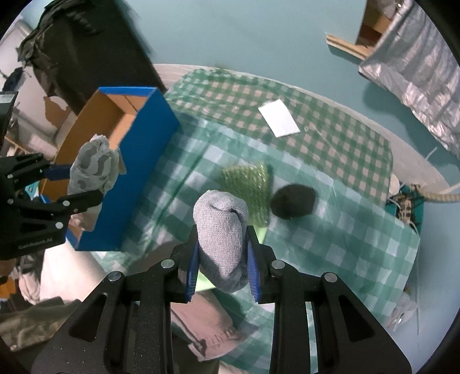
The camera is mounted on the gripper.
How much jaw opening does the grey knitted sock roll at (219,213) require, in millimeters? 27 mm
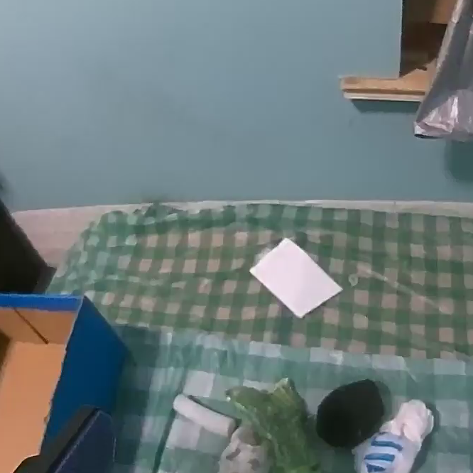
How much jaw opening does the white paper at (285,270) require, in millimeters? 115 mm
